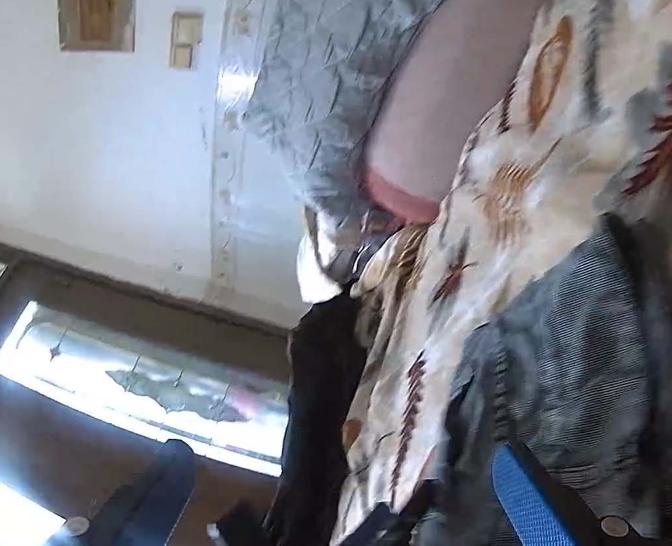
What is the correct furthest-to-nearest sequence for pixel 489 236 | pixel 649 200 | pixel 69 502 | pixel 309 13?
1. pixel 69 502
2. pixel 309 13
3. pixel 489 236
4. pixel 649 200

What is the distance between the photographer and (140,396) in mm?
1306

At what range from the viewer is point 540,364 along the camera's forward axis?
0.22m

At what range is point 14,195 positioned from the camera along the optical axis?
1343mm

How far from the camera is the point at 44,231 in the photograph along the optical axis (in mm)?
1491

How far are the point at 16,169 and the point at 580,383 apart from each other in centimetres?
186.2

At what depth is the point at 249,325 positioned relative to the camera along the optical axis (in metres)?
1.59

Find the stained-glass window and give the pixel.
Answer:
[123,383]

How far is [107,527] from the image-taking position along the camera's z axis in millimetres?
62

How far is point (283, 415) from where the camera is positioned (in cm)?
141.4

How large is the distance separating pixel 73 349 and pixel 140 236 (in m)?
0.53

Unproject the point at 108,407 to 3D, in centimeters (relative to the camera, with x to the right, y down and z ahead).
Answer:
(-83.5, 46.0, 124.3)

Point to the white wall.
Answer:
(4,141)

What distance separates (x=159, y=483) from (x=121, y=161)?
4.561 feet

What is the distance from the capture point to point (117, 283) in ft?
5.06

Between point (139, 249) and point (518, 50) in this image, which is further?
point (139, 249)

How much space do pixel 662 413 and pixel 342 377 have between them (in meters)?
0.77

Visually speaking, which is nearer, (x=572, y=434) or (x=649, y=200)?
(x=572, y=434)

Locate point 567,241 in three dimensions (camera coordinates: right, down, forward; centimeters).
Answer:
(18.3, -3.0, 28.3)
